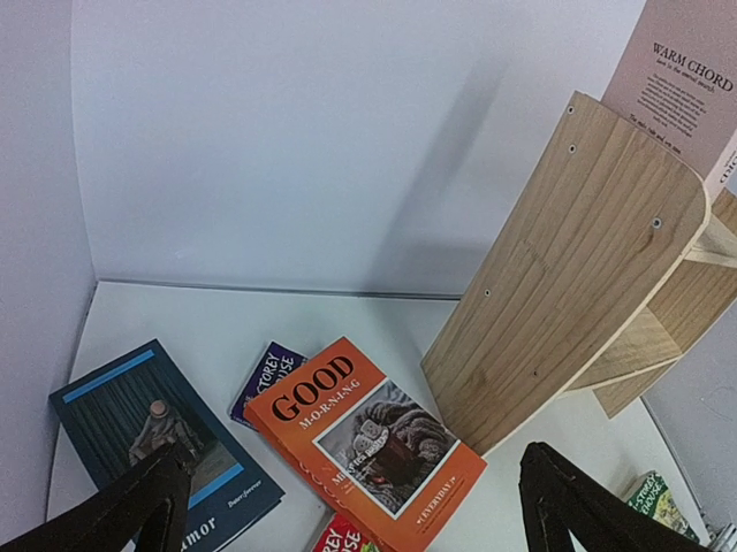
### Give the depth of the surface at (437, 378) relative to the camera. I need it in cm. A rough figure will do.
60

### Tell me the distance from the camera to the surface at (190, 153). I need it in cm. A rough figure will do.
49

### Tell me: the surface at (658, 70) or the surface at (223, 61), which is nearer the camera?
surface at (658, 70)

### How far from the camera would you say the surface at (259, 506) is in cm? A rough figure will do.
37

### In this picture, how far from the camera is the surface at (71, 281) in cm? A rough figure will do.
47

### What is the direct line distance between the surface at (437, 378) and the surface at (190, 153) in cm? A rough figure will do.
50

